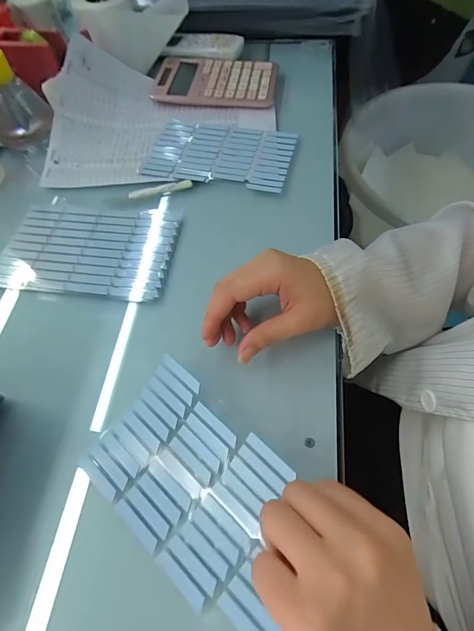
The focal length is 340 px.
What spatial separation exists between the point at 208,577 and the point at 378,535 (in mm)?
132

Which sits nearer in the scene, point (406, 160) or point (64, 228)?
point (64, 228)

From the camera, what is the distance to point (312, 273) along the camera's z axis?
266 millimetres

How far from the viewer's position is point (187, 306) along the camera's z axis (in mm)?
343

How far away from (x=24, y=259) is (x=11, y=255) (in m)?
0.017

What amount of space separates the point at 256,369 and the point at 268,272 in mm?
111

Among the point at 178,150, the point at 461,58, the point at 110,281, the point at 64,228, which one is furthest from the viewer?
the point at 461,58

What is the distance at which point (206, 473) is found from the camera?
0.252 m

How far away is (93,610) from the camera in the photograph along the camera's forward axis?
0.776ft

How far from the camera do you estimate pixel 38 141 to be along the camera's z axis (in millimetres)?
474

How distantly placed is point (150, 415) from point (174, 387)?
32 mm

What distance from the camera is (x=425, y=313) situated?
317 millimetres

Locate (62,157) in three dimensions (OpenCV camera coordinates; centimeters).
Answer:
(-22.6, -20.4, 44.3)

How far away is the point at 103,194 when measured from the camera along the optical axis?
413 millimetres

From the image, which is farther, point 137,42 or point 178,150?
point 137,42

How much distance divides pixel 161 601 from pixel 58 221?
1.247 ft

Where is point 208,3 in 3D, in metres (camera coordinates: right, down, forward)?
(-0.043, -0.464, 0.508)

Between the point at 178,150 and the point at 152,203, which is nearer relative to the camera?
the point at 152,203

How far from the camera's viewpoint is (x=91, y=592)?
0.244 metres

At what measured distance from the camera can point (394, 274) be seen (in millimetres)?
276

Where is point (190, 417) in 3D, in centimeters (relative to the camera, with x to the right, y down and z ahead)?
(-3.6, 7.9, 26.4)

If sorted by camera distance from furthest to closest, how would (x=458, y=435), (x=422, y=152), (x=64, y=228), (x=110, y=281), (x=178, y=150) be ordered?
(x=422, y=152) → (x=178, y=150) → (x=64, y=228) → (x=110, y=281) → (x=458, y=435)

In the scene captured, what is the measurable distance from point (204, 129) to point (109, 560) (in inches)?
18.88
